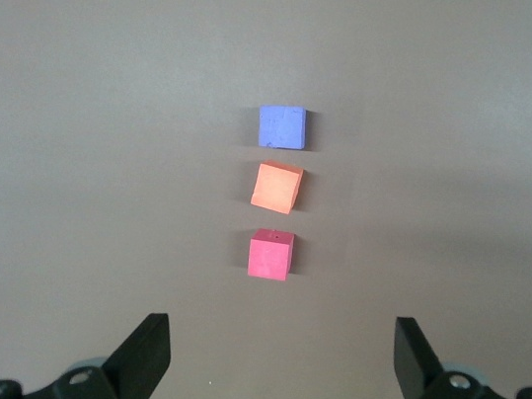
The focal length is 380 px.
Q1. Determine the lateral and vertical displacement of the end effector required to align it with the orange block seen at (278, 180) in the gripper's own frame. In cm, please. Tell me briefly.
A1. Shift 3.2 centimeters left and 4.7 centimeters up.

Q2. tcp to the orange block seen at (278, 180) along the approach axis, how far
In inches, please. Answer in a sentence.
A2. Projected onto the approach axis, the distance from the fingertips to the orange block seen at (278, 180) comes to 15.9 inches.

